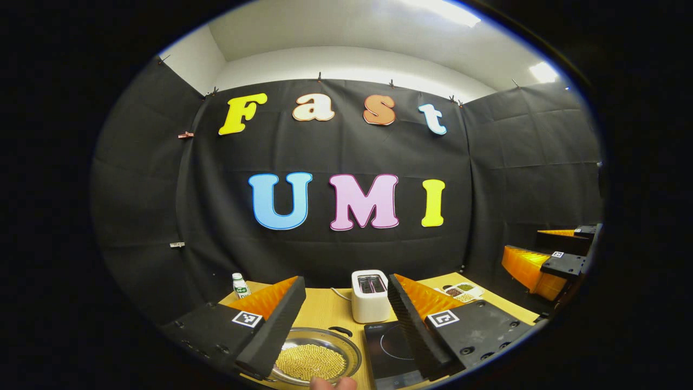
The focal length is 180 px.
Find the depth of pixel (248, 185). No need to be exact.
83cm

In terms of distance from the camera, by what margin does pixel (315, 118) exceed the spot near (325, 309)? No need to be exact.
30cm

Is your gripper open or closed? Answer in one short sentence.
My gripper is open.

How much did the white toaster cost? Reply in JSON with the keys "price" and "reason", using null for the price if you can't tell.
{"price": null, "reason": "I can't tell what the toaster cost from the photo."}

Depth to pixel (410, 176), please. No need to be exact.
90cm

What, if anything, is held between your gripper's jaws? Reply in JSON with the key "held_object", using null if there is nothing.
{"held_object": null}

